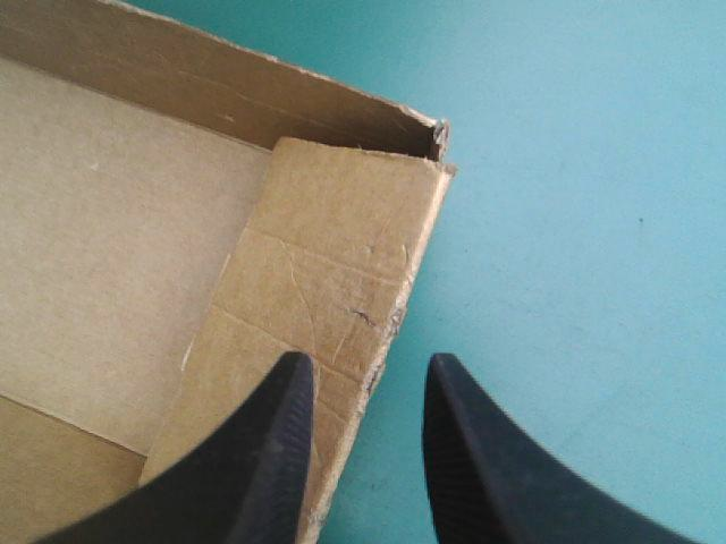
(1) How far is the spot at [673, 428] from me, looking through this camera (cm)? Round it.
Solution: That's 28 cm.
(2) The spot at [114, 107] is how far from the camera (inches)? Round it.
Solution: Maybe 13 in.
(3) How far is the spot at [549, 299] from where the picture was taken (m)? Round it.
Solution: Roughly 0.29 m from the viewpoint.
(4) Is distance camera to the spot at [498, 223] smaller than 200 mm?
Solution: nope
